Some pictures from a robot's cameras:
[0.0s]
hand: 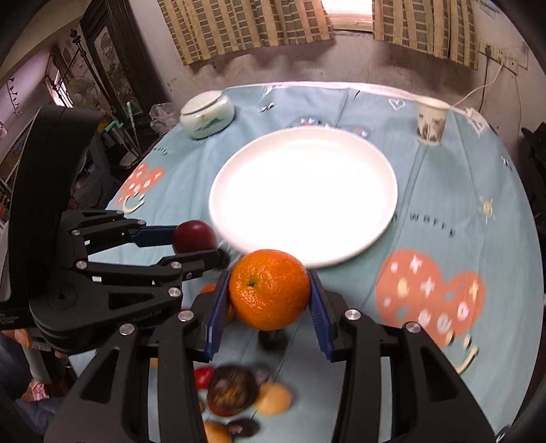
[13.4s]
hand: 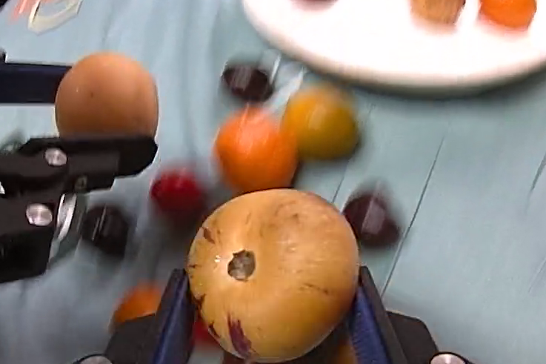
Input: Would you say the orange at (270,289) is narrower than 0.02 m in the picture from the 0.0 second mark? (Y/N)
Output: N.
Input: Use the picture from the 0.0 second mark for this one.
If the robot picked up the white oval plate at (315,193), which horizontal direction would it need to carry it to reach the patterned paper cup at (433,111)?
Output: Right.
